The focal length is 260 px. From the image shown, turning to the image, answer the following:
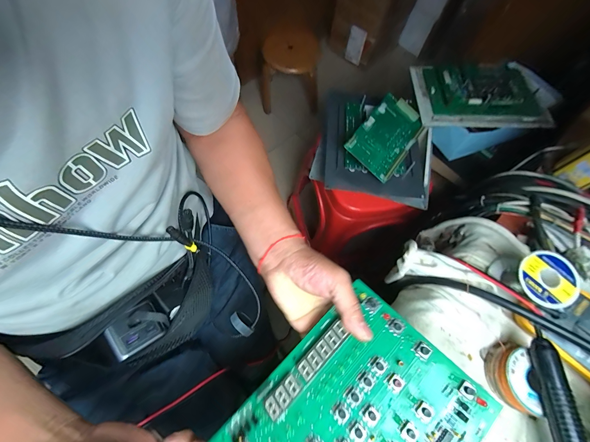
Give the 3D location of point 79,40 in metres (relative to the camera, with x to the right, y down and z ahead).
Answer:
(-0.125, -0.105, 0.151)

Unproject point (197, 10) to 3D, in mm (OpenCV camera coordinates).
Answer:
(-75, -162, 201)

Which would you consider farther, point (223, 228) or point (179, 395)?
point (223, 228)

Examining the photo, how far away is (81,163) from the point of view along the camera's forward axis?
0.618 feet

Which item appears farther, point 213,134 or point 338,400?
point 213,134

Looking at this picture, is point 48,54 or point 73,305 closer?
point 48,54

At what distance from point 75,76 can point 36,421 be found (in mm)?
294

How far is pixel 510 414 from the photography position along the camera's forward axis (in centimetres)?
30.4

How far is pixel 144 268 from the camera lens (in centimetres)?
30.1

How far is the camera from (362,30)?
126.8 centimetres

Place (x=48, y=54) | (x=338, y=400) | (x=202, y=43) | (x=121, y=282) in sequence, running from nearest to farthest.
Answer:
(x=48, y=54) < (x=202, y=43) < (x=338, y=400) < (x=121, y=282)

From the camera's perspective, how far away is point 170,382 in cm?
35.1

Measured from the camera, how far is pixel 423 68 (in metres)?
0.68

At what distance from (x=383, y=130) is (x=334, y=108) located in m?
0.17

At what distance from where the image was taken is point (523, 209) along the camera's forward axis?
16.77 inches

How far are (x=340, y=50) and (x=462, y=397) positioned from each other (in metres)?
1.62

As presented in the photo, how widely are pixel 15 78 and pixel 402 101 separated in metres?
0.65

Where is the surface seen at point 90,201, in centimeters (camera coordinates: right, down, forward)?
(-17.1, -1.6, 21.8)

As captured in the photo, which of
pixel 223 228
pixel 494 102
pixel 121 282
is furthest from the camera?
pixel 494 102

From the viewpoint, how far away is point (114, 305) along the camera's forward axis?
11.02 inches

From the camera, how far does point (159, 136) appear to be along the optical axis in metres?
0.23

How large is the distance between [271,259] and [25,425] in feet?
0.85

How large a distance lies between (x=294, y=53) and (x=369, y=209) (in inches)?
33.76
